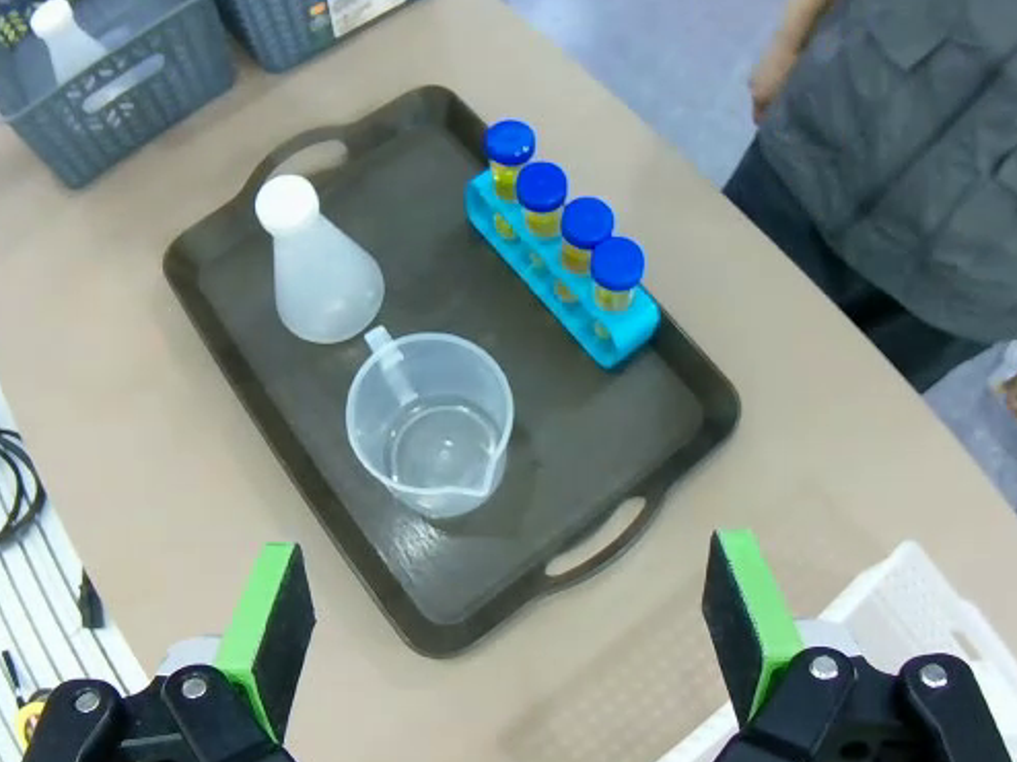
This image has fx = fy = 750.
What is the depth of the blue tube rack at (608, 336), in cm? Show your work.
True size ≈ 17.3 cm
Edges: (473, 179), (639, 345)
Size in the image = √((639 − 473)² + (345 − 179)²) = 235 px
Depth = focal length × true size / size in the image = 750 × 17.3 / 235 = 55.2 cm
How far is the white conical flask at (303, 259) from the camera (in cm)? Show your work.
True size ≈ 6.3 cm
Edges: (273, 266), (360, 247)
Size in the image = √((360 − 273)² + (266 − 247)²) = 89 px
Depth = focal length × true size / size in the image = 750 × 6.3 / 89 = 53.1 cm
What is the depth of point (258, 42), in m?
0.628
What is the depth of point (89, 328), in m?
0.574
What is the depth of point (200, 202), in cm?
61.9
